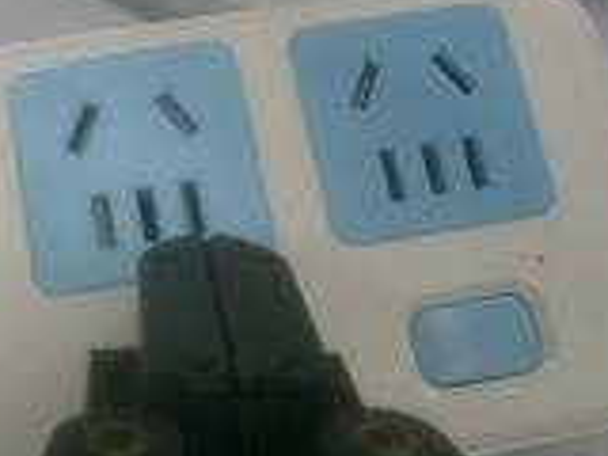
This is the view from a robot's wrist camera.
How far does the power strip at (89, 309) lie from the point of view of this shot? Close to 10.7 centimeters.
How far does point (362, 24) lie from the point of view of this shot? Close to 12.9 centimeters.
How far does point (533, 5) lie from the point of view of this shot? Close to 13.7 centimeters.
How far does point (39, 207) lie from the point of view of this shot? Close to 10.9 centimeters.
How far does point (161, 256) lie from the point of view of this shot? Close to 10.5 centimeters.
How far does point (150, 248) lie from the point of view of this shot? Close to 11.0 centimeters.
